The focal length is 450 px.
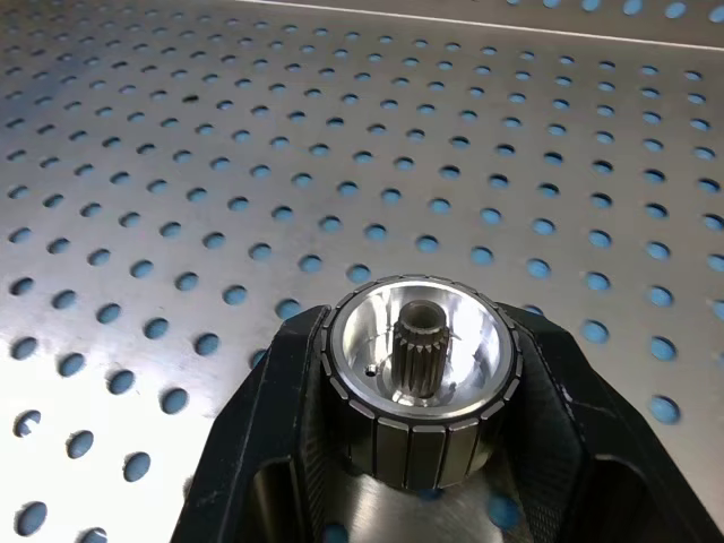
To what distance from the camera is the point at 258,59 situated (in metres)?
0.201

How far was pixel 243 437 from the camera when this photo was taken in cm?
6.1

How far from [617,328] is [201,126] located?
16.0 centimetres

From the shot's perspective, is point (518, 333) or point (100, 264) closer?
point (518, 333)

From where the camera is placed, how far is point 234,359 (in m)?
0.115

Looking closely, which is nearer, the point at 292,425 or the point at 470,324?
the point at 292,425

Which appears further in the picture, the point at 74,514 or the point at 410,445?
the point at 74,514

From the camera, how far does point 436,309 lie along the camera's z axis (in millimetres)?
79

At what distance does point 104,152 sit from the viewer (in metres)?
0.168

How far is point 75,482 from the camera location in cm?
9.9

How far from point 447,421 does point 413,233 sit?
0.250 feet

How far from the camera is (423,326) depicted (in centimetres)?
8.1

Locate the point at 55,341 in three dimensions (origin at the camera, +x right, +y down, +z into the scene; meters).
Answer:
(-0.083, 0.018, 0.120)

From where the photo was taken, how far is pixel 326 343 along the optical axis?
8.2cm

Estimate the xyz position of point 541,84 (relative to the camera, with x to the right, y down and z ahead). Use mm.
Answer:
(75, -78, 180)

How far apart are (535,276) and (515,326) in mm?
49

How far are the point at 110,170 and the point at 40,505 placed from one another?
11.2 centimetres
